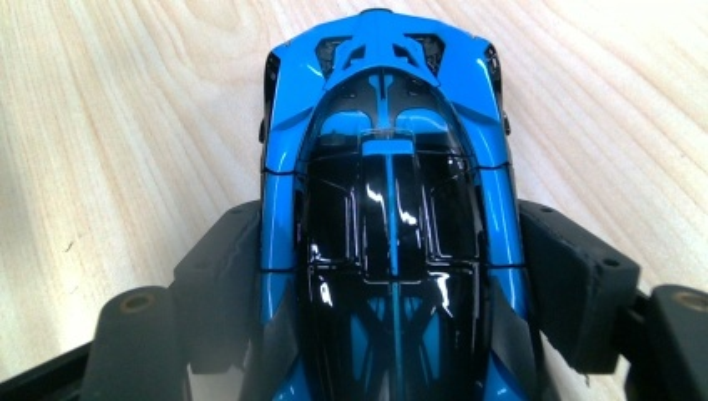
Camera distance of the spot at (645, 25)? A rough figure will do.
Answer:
13 cm
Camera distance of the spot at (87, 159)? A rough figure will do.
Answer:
12 cm
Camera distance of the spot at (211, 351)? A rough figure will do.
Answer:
7 cm
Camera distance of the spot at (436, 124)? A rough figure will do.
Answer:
8 cm
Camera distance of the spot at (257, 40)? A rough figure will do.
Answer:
13 cm
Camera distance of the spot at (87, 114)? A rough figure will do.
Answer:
13 cm
